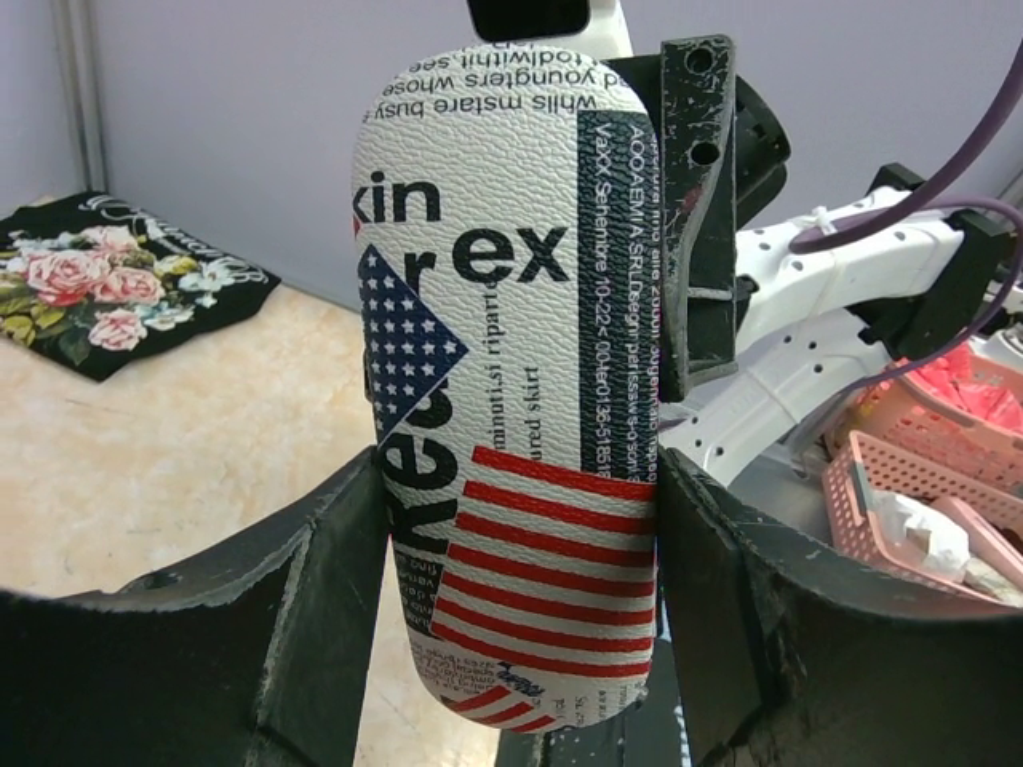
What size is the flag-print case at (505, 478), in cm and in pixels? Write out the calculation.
True span ~ 14.8 cm
Endpoints: (505, 45), (505, 727)
Span in pixels = 727 - 45 = 682 px
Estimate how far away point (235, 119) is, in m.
0.745
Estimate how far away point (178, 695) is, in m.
0.059
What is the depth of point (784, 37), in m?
0.576
